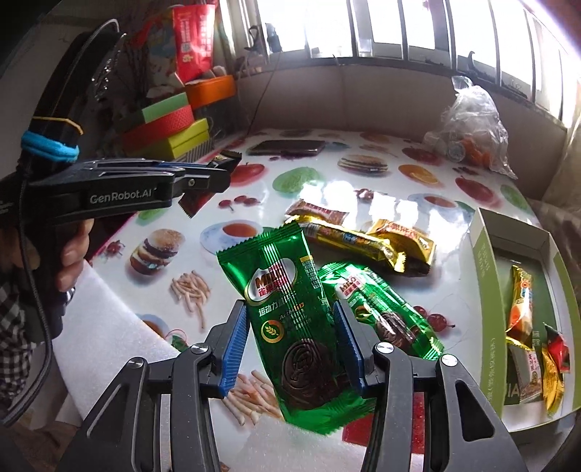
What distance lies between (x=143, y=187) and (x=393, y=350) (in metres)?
0.129

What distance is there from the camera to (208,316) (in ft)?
0.634

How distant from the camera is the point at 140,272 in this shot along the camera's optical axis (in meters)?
0.247

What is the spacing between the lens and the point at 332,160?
1.301 ft

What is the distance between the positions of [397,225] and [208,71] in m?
0.692

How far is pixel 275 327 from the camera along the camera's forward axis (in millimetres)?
106

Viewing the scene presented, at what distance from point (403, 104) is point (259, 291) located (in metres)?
0.610

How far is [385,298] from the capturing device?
16.5 centimetres

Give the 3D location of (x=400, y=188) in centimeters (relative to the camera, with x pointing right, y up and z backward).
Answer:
(16.9, 8.9, -30.3)

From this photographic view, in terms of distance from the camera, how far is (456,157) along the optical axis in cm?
36.5

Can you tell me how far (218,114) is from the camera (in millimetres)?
592

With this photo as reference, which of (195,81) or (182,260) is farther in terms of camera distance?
(195,81)

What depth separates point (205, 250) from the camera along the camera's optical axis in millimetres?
259

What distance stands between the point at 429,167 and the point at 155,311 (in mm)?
492

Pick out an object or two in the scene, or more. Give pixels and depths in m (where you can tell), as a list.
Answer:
- shiny green wafer packet (291, 316): 0.107 m
- pink-and-white candy (320, 212): 0.252 m
- long gold bar (349, 240): 0.209 m
- small gold packet (403, 240): 0.205 m
- open green-and-white cardboard box (487, 276)

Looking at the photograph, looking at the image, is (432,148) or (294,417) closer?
(294,417)

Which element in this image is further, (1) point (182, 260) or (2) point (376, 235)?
(1) point (182, 260)

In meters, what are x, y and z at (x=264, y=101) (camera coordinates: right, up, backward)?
(-0.077, 0.456, -0.588)
